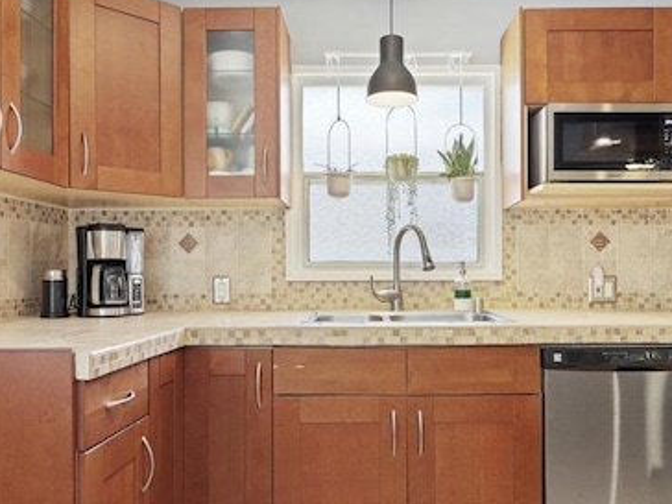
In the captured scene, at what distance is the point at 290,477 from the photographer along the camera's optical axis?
7.15 feet

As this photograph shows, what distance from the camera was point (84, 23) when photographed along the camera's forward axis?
2.36 metres

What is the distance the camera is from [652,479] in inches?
84.0

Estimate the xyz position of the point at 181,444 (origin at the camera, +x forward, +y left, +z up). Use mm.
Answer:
(2181, 502, -628)

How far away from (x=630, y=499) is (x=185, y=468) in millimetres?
1456

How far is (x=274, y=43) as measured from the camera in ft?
8.49

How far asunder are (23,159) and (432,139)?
1.69 metres

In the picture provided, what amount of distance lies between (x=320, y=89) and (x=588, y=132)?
116cm

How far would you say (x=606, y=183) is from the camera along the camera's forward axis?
248cm

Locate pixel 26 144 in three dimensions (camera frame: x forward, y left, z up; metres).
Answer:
(2.05, 0.93, 0.32)

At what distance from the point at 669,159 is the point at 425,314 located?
1100mm

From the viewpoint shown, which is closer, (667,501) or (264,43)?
(667,501)

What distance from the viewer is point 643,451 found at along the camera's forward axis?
7.01ft

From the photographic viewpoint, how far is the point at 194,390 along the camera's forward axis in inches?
86.9

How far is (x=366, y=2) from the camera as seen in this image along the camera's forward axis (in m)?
3.00

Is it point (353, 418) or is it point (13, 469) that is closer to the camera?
point (13, 469)

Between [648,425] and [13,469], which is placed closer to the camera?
[13,469]

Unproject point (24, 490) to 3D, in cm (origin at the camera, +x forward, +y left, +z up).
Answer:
(149, 69, -53)

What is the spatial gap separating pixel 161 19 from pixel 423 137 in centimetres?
119

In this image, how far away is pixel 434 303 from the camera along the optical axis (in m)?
2.92

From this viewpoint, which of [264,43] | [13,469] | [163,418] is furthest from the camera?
[264,43]

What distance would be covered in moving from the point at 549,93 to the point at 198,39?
1344 millimetres

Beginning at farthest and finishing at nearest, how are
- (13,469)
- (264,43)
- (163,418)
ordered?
(264,43) > (163,418) > (13,469)
